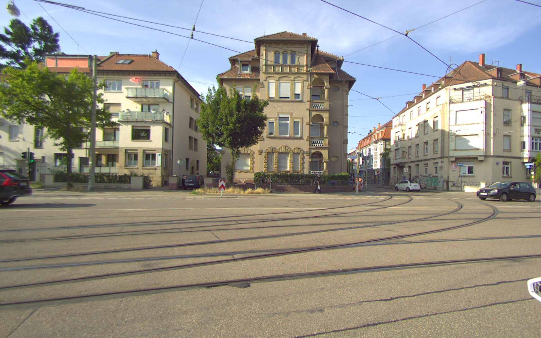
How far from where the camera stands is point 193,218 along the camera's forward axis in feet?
29.0

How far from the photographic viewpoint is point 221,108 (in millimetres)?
21450

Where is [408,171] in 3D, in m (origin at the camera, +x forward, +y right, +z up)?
(50.79, 24.99, -0.02)

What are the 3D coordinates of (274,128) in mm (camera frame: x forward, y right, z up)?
(30568, 190, 4521)

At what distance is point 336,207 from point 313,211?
7.10 ft

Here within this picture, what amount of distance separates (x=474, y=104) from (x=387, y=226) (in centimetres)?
3811

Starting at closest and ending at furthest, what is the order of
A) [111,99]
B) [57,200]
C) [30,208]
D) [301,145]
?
[30,208], [57,200], [301,145], [111,99]

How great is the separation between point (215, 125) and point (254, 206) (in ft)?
38.7

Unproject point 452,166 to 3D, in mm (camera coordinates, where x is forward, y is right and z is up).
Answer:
(35931, 23292, 532)

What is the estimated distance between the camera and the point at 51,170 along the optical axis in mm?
28653

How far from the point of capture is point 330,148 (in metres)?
32.5

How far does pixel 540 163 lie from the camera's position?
118 feet

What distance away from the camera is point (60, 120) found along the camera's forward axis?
2335 cm

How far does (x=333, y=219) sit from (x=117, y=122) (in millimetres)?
29675

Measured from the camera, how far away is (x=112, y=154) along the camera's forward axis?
33.4 m

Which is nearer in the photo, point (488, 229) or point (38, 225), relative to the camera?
point (38, 225)

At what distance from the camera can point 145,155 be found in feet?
112

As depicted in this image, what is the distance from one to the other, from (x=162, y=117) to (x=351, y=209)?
27.9m

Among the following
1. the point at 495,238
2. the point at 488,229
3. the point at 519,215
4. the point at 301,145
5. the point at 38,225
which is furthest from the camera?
the point at 301,145

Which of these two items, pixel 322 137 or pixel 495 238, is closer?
pixel 495 238

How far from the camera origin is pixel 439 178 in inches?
1563

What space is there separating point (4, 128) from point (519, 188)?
52389mm

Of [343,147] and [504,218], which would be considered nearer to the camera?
[504,218]
